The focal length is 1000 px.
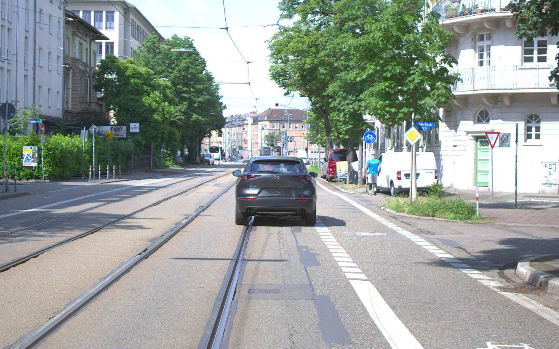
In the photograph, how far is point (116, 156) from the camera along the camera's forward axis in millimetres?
68201

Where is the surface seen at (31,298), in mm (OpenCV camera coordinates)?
(-2580, 1330, 10465)

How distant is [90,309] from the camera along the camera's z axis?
10129 millimetres

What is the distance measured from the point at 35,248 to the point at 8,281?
411cm

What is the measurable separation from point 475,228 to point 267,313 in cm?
1418

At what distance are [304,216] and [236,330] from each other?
41.6ft

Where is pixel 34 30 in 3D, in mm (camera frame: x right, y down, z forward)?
(-17002, -9778, 69738)

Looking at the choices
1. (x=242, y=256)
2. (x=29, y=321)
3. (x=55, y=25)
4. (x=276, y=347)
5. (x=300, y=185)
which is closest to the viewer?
(x=276, y=347)

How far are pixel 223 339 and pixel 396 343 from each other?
1.49 metres

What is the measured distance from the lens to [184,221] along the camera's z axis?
2307cm

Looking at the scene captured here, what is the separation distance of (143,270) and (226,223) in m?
9.35

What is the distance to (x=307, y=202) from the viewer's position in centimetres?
2095

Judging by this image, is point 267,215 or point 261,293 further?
point 267,215

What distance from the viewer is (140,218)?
78.3ft

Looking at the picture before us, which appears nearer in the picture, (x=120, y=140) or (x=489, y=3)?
(x=489, y=3)

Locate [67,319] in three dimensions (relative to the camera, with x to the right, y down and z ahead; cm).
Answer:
(-196, 138, 931)

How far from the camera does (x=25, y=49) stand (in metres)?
67.3

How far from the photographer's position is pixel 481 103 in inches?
1786

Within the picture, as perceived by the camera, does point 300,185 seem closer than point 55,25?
Yes

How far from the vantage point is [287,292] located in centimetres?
1150

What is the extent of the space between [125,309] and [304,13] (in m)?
44.1

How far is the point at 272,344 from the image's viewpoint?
8219 mm

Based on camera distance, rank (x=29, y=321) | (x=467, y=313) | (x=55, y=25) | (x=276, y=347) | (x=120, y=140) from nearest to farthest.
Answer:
(x=276, y=347) → (x=29, y=321) → (x=467, y=313) → (x=120, y=140) → (x=55, y=25)
